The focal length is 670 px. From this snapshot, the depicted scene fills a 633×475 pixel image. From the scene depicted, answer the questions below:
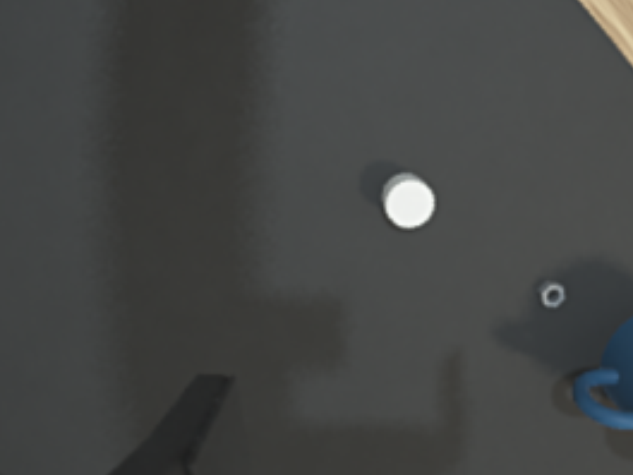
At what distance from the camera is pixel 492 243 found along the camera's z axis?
0.365m

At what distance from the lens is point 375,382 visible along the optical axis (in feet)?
1.277

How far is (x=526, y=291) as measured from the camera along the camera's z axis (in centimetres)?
37.5

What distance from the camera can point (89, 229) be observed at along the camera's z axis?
355 mm

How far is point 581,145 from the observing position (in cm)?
34.9

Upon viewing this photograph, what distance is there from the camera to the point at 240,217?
35.6cm

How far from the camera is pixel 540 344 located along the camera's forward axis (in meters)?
0.386

